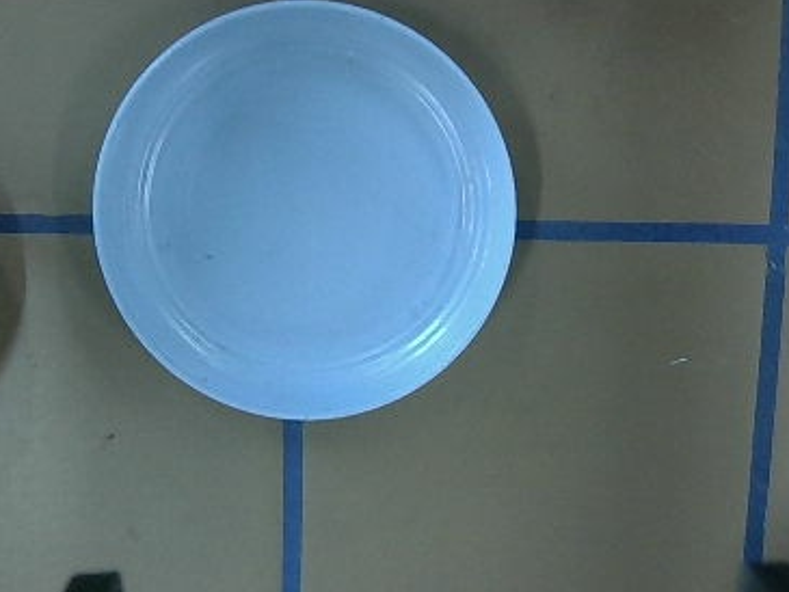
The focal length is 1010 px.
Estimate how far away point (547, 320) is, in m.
0.507
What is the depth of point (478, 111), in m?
0.473
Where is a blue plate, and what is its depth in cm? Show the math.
Location: (305, 202)
Edges: (156, 62), (452, 358)
Size in pixels = sqrt((452 - 156)^2 + (358 - 62)^2) = 419 px
Real size ≈ 20.2 cm
Depth = focal length * real size / size in pixels = 1010 * 20.2 / 419 = 48.7 cm
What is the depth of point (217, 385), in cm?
49.8
